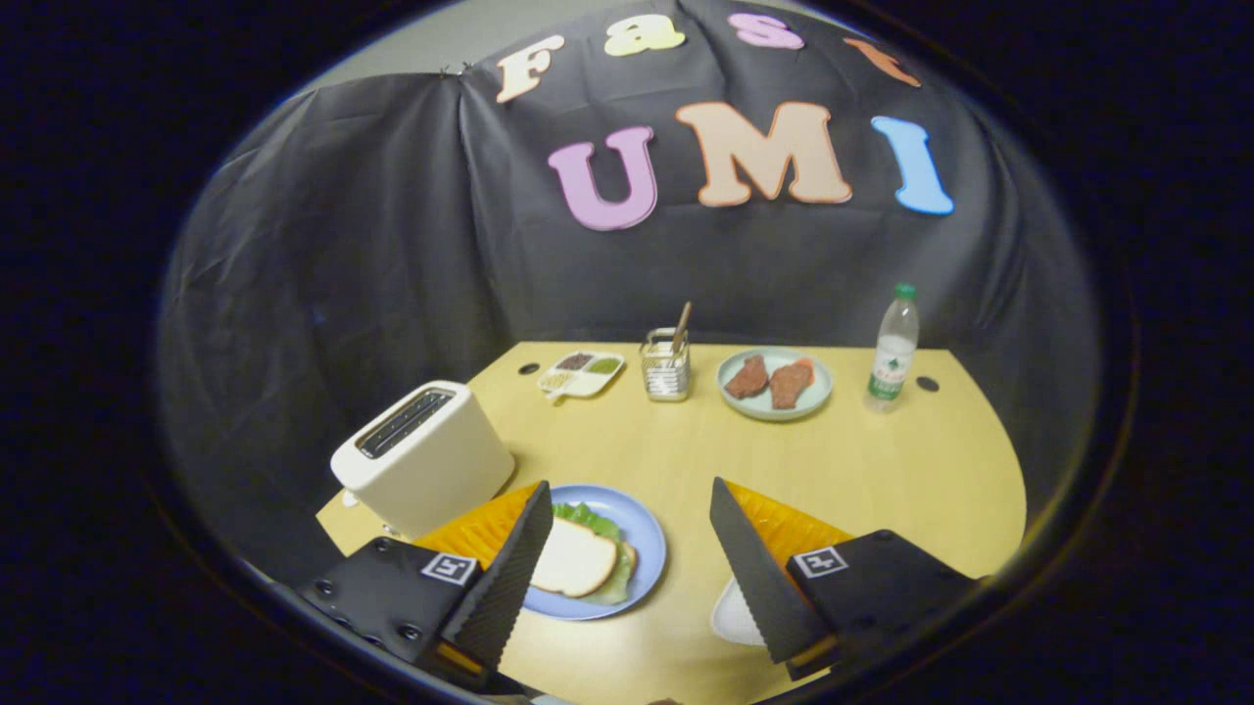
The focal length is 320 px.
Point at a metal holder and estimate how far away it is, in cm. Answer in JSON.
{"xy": [666, 367], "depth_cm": 54.1}
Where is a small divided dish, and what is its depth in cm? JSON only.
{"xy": [581, 373], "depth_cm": 68.1}
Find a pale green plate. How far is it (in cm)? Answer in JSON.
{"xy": [774, 384], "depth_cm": 52.1}
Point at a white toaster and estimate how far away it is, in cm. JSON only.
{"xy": [423, 456], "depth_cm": 29.3}
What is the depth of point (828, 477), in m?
0.340
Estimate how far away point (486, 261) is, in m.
0.964
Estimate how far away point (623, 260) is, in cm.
81.9
